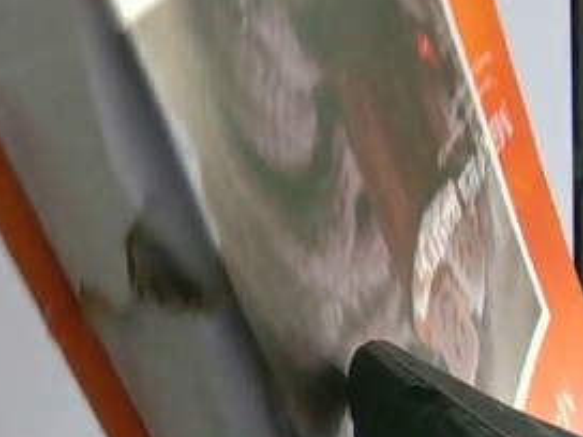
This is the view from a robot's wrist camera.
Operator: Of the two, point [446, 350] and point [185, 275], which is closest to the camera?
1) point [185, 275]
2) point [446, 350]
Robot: 1)
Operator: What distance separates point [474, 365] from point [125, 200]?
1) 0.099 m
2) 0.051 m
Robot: 1)
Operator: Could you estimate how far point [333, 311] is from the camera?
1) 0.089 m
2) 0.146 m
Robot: 2)
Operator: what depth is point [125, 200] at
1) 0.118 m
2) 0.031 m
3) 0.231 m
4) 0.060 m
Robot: 1)
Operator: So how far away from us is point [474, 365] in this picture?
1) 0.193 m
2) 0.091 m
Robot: 1)
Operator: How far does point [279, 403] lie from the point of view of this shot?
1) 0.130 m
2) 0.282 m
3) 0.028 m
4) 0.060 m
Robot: 1)
